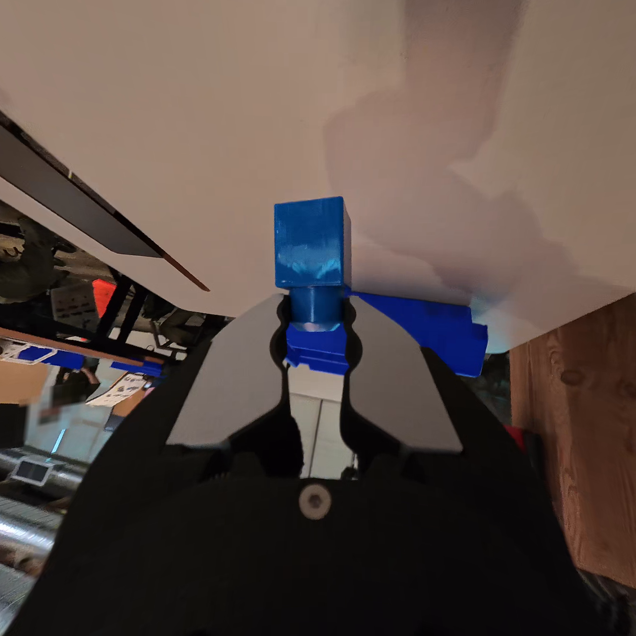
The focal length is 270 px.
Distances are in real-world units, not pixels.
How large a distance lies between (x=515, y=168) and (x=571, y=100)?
0.139ft

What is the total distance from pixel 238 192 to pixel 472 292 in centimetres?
30.2

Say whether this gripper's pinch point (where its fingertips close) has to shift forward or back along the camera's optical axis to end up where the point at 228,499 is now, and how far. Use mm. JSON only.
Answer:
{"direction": "back", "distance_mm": 95}

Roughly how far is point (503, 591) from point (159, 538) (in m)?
0.05

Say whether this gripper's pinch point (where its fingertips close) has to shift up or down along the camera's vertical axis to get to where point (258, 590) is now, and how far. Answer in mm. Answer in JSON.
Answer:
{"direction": "down", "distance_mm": 50}

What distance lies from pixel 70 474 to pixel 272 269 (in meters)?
6.19

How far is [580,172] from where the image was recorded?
0.576ft

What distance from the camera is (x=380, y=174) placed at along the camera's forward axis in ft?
0.68

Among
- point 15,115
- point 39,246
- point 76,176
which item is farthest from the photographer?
point 39,246

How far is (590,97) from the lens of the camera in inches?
5.46

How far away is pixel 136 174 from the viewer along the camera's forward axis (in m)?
0.26

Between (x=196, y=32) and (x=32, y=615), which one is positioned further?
(x=196, y=32)

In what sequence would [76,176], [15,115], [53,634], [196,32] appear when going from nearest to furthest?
[53,634] < [196,32] < [15,115] < [76,176]

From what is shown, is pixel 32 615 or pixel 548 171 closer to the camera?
pixel 32 615

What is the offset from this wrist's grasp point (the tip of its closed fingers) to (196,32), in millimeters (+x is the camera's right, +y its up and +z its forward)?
(-65, 146, 2)

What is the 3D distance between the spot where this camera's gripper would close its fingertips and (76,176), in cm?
33.6

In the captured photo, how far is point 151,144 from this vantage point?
22.1cm

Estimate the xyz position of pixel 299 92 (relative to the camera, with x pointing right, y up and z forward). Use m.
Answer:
(-0.011, 0.138, 0.163)

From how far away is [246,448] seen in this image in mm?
65

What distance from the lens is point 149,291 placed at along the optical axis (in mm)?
2399

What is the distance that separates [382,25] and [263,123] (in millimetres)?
90

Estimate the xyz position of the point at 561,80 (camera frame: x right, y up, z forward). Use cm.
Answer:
(12.3, 12.0, 13.5)

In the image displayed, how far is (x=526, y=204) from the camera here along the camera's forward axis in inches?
8.14

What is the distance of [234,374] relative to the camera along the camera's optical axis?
0.265 ft

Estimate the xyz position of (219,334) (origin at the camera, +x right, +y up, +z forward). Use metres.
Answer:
(-0.036, -0.006, 0.097)

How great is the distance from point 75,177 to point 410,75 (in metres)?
0.35

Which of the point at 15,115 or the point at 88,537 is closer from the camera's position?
the point at 88,537
